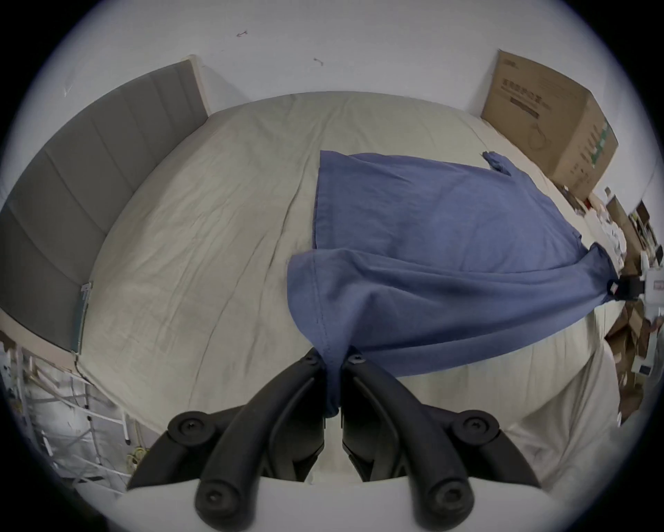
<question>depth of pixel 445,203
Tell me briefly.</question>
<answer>Approximately 25 centimetres.</answer>
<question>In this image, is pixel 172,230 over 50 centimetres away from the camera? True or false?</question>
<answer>False</answer>
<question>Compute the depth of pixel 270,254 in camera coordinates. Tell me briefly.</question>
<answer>Estimated at 23 centimetres.</answer>
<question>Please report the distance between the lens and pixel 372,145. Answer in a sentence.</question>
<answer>It's roughly 36 centimetres from the lens.</answer>
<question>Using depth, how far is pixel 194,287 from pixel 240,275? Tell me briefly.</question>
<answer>~7 centimetres</answer>
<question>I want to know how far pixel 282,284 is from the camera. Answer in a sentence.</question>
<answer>I'd say 21 centimetres.</answer>
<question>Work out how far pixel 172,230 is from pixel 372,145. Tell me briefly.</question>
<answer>~42 centimetres</answer>
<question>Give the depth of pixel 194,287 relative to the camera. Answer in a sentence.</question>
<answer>I'd say 21 centimetres.</answer>
